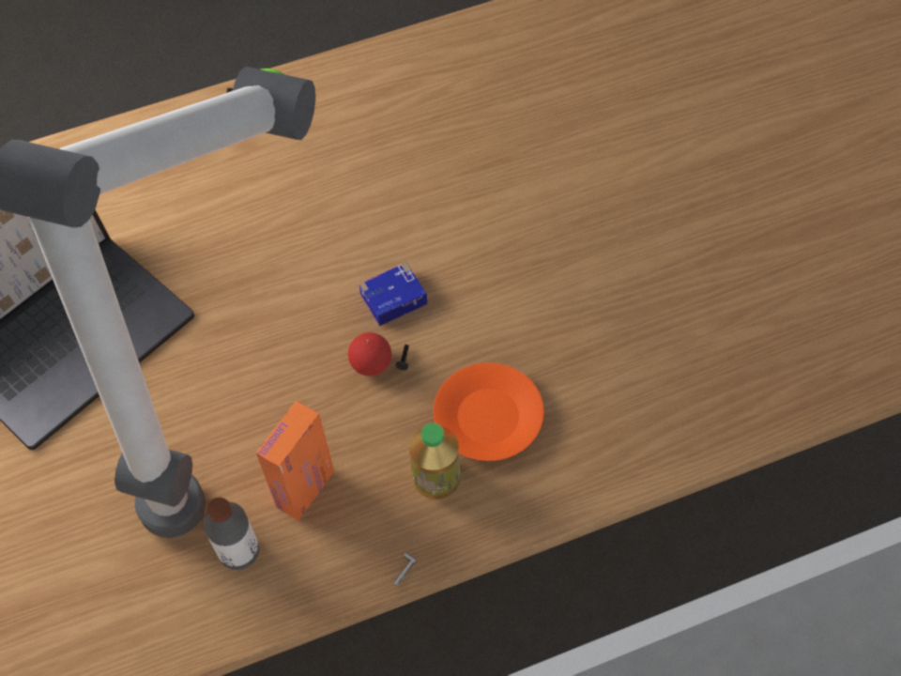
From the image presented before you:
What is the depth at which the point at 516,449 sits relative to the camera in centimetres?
176.0

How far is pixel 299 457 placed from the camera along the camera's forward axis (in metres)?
1.627

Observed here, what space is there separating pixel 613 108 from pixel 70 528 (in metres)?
1.115

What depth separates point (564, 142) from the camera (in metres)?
2.074

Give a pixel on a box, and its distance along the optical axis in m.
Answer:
[393, 294], 1.889 m

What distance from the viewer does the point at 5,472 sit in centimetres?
178.5

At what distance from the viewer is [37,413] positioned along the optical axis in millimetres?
1821

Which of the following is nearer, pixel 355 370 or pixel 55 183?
pixel 55 183

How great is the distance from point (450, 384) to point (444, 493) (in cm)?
17.4

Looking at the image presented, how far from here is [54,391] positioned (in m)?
1.840

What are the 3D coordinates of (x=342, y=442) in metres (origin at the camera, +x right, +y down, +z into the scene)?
(-0.158, 0.153, 1.795)

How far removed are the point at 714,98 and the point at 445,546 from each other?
36.78 inches

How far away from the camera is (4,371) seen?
1859mm

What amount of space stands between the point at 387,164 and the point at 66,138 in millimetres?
558

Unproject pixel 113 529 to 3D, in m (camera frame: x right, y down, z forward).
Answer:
(-0.476, 0.269, 1.735)

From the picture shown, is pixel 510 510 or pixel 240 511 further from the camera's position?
pixel 510 510

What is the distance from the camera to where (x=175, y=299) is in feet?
6.291

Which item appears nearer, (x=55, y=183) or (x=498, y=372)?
(x=55, y=183)
